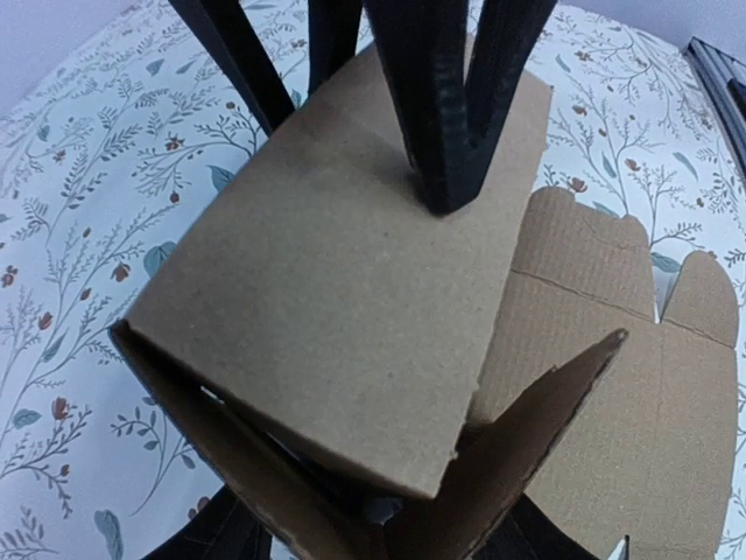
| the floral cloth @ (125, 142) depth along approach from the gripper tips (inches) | 7 |
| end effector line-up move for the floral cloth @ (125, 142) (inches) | left 7; up 3 |
